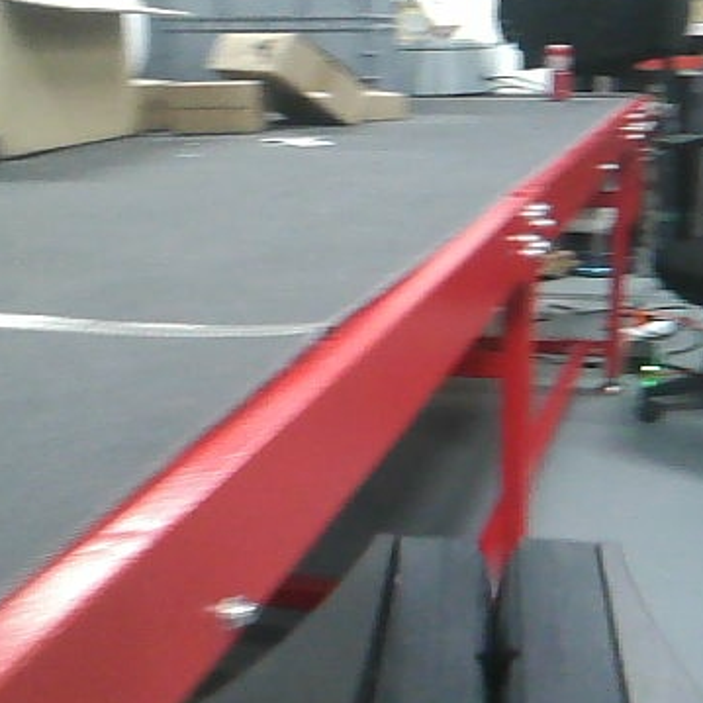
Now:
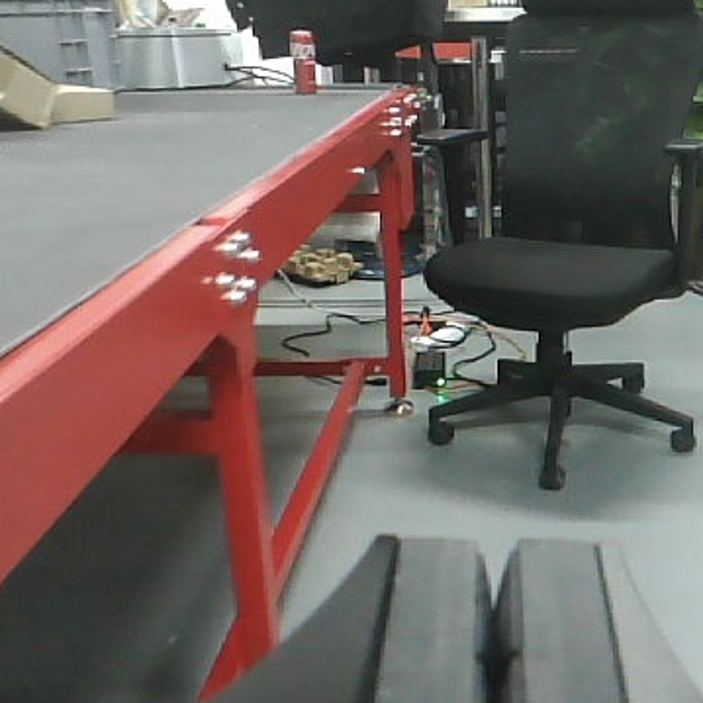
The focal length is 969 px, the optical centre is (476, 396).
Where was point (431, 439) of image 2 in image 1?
[641, 416]
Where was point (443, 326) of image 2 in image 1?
[655, 319]
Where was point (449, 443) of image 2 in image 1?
[657, 421]
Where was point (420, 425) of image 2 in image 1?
[630, 404]
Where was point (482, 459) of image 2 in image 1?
[688, 437]
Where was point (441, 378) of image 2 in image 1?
[652, 365]
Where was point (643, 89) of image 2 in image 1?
out of view
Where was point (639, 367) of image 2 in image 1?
out of view
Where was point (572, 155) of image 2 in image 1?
out of view
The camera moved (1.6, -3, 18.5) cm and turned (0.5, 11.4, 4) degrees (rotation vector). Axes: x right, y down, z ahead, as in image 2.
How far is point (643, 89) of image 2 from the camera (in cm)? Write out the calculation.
In image 1: out of view, so can't triangulate
Depth by eye ≈ 228.9 cm
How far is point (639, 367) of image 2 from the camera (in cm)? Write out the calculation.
In image 1: out of view, so can't triangulate
Depth by eye ≈ 256.2 cm
